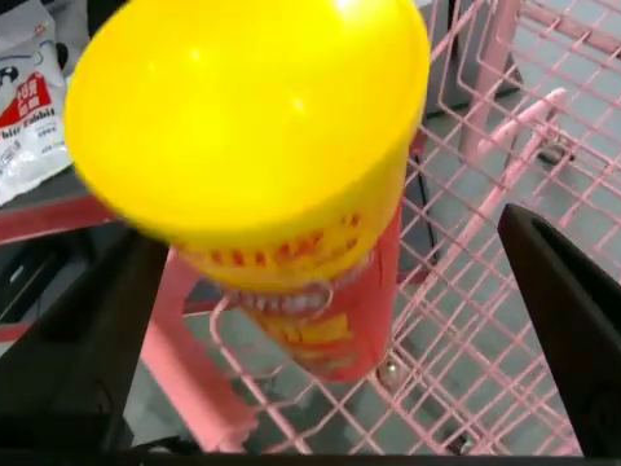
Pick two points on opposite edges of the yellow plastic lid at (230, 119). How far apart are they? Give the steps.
True size ≈ 6.0 cm
Endpoints: (65, 119), (417, 119)
Size in the image = 417 - 65 = 352 px
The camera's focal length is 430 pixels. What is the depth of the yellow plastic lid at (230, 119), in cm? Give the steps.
Distance from the camera = focal length × true size / size in the image = 430 × 6.0 / 352 = 7.3 cm
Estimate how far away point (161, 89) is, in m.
0.073
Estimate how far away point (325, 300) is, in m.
0.113
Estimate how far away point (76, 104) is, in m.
0.075
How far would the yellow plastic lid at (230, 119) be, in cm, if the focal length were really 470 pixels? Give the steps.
Distance from the camera = focal length × true size / size in the image = 470 × 6.0 / 352 = 8.0 cm
